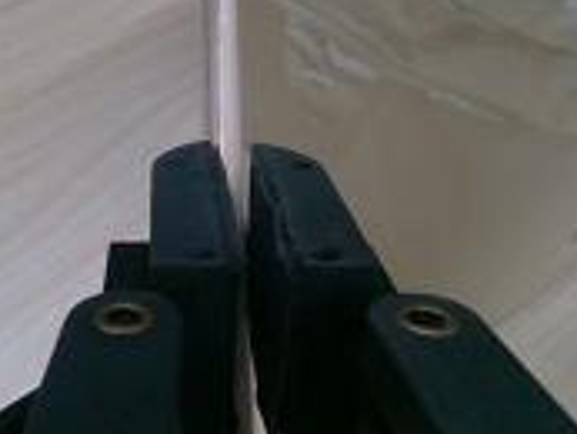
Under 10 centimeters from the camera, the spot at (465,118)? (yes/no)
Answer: no
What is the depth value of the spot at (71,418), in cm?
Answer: 5.8 centimeters from the camera.
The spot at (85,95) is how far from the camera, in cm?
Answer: Estimated at 32.7 centimeters.
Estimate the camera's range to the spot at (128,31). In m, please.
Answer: Depth: 0.355 meters.
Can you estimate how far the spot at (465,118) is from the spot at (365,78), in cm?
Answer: Approximately 2.8 centimeters.
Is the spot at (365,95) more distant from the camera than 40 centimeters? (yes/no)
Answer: no
